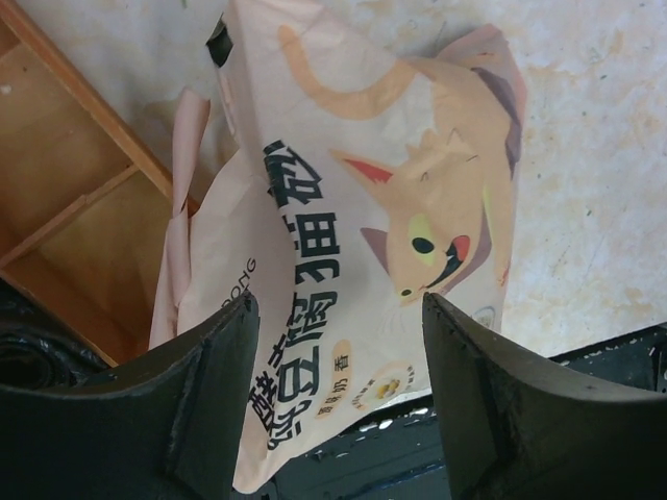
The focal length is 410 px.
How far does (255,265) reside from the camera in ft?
0.621

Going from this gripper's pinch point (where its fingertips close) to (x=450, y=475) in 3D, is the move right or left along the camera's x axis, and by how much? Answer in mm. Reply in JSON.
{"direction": "right", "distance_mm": 30}

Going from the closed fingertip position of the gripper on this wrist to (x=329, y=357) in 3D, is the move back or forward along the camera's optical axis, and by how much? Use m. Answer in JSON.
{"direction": "forward", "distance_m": 0.031}

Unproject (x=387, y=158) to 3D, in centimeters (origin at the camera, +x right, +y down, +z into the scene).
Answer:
(2.2, -4.3, 18.9)

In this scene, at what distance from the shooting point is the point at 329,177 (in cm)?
16.9

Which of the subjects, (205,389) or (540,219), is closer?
(205,389)

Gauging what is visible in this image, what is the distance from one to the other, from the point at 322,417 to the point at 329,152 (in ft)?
0.429

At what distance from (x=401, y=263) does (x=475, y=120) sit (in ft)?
0.299

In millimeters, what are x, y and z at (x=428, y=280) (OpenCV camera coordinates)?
(43, 14, 197)

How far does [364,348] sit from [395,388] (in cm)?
4.3

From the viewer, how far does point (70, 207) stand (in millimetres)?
201

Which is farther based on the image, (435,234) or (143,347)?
(143,347)

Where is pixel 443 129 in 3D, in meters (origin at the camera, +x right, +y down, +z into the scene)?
(0.051, -0.059, 0.199)

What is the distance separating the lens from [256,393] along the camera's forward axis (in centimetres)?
18.3

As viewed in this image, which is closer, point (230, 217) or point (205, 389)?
point (205, 389)

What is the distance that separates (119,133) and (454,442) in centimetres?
19.6

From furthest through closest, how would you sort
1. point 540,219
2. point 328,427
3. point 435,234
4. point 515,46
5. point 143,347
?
point 540,219
point 515,46
point 143,347
point 328,427
point 435,234

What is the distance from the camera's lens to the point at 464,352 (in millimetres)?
98

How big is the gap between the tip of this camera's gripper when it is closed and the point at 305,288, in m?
0.018

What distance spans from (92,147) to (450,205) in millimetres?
204

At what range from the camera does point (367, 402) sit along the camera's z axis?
0.698ft

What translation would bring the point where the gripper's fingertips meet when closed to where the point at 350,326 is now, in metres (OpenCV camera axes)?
(0.004, 0.014, 0.029)

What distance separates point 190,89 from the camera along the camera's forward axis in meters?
0.243

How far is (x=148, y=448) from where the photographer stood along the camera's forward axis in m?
0.066

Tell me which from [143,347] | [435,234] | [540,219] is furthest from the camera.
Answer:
[540,219]

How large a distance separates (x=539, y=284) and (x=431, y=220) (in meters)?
0.224

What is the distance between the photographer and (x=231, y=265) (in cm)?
20.0
